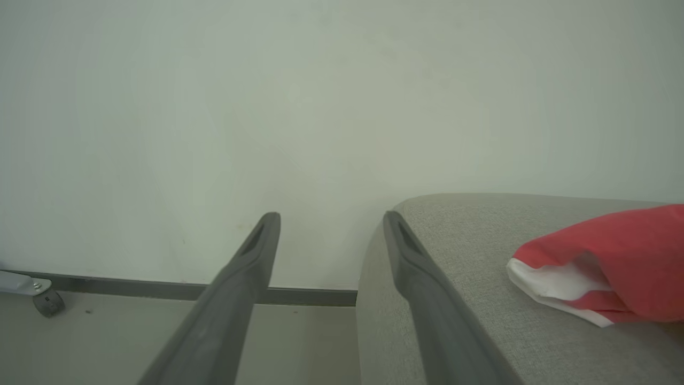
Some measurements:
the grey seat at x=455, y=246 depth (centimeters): 27
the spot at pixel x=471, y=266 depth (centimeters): 24
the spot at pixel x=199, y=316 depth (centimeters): 7
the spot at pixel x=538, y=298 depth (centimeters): 20
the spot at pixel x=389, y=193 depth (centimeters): 46
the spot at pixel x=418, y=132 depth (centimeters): 40
